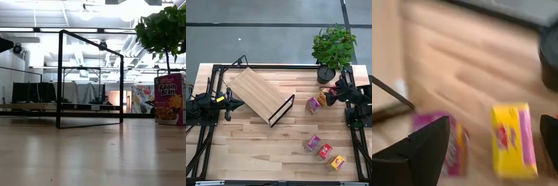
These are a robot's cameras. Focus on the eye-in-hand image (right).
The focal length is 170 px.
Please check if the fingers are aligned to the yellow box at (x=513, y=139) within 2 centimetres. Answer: no
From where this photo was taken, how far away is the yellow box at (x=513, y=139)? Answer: about 16.1 centimetres
